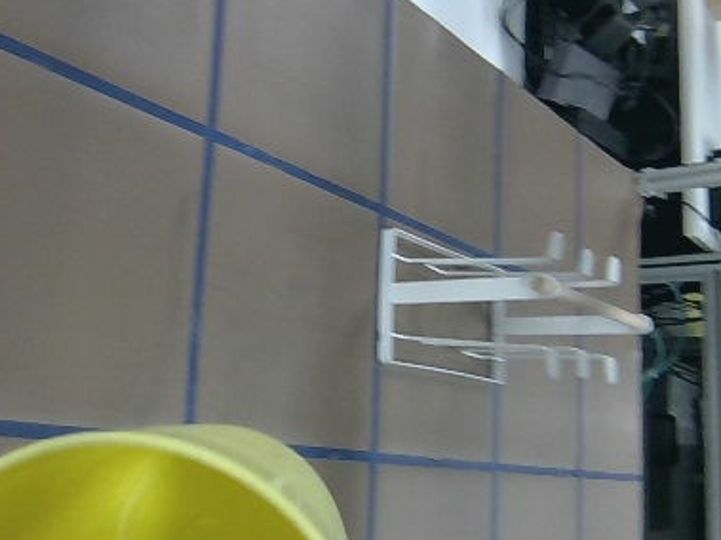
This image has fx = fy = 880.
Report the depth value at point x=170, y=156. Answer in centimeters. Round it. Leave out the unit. 66
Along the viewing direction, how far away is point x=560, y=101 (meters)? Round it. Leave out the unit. 1.34
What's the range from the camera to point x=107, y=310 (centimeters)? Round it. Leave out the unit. 60
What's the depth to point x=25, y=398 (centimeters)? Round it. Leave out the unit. 54
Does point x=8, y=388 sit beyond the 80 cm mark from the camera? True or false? False.
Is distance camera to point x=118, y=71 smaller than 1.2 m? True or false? True.
